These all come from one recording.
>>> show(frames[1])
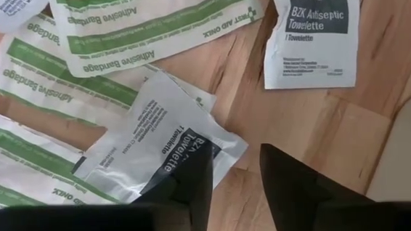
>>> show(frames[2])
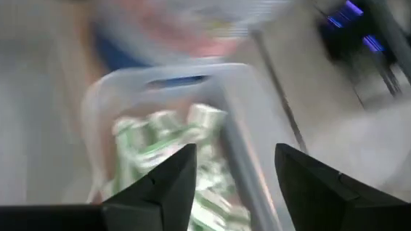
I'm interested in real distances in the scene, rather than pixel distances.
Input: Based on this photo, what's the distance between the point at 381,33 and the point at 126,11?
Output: I get 2477 millimetres.
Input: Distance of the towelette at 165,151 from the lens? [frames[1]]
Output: Close to 89 millimetres.
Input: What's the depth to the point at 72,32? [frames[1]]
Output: 79 millimetres, roughly.
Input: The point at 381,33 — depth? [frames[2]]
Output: About 1937 millimetres.
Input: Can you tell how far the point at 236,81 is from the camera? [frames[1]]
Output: Roughly 90 millimetres from the viewpoint.
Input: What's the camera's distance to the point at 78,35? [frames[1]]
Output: Approximately 80 millimetres.
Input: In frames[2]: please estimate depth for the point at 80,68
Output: Looks like 201 millimetres.
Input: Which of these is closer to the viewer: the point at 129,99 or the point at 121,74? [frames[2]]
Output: Pretty sure it's the point at 121,74.
